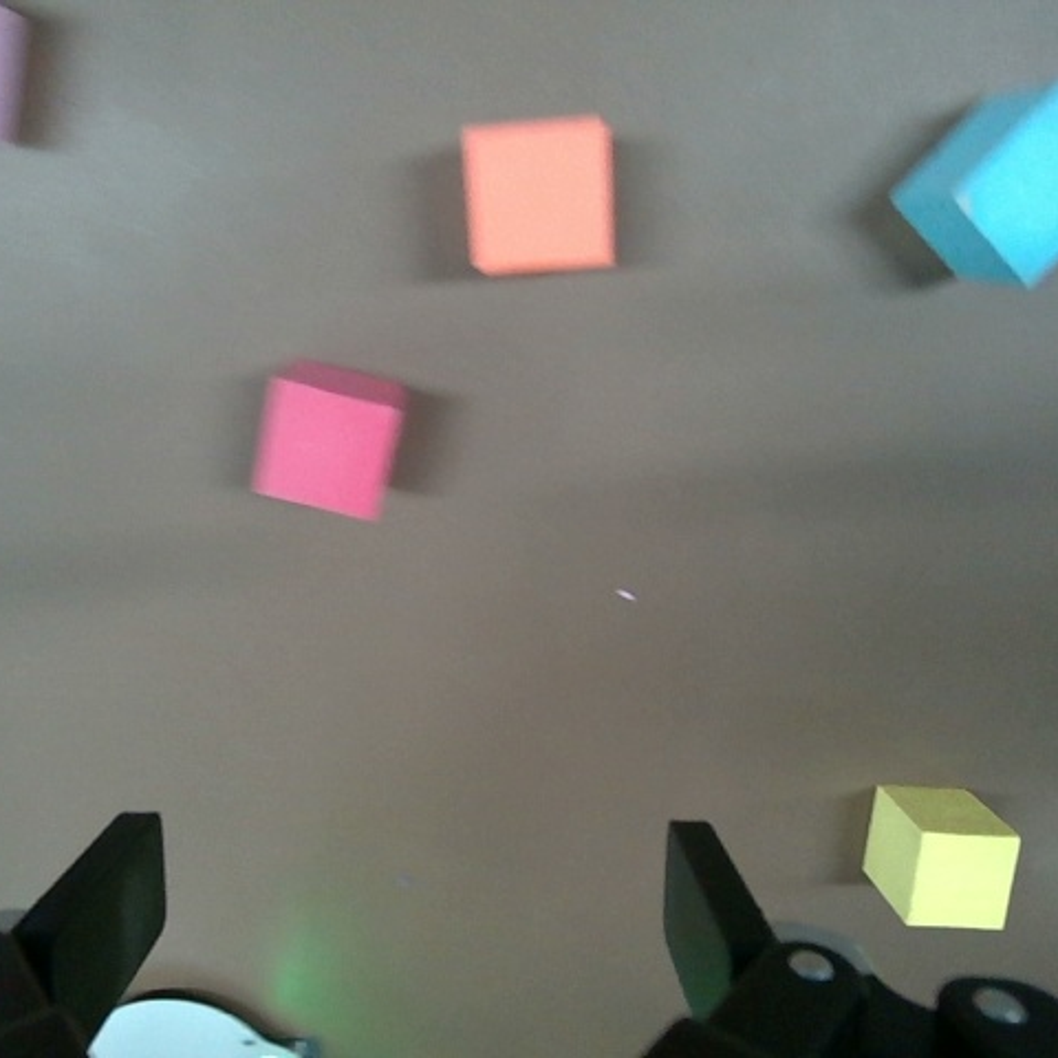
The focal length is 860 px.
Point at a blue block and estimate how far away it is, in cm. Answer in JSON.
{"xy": [1028, 175], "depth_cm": 36.9}
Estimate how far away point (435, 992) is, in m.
0.620
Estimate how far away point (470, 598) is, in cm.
51.0
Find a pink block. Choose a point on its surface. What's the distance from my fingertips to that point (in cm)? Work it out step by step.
Where the fingertips would meet: at (416, 861), depth ~ 16.4 cm
Pink block: at (333, 419), depth ~ 41.0 cm
Ahead = object depth - fingertip depth = 41.0 - 16.4 = 24.6 cm
Right of the fingertips ~ -5.5 cm
Down from the fingertips ~ -11.9 cm
Distance = sqrt(ahead**2 + right**2 + down**2) = sqrt(24.6**2 + (-5.5)**2 + (-11.9)**2) = 27.9 cm
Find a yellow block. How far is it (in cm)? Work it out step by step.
Location: (940, 858)
Edge pixels: (937, 924), (946, 790)
Span in pixels = sqrt((946 - 937)**2 + (924 - 790)**2) = 134 px
Physical span ~ 8.2 cm
Distance = focal length * physical span / span in pixels = 860 * 8.2 / 134 = 52.6 cm
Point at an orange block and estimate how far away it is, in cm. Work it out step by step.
Location: (538, 177)
Edge pixels: (536, 123), (545, 270)
Span in pixels = sqrt((545 - 536)**2 + (270 - 123)**2) = 147 px
Physical span ~ 6.1 cm
Distance = focal length * physical span / span in pixels = 860 * 6.1 / 147 = 35.7 cm
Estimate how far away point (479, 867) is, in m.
0.580
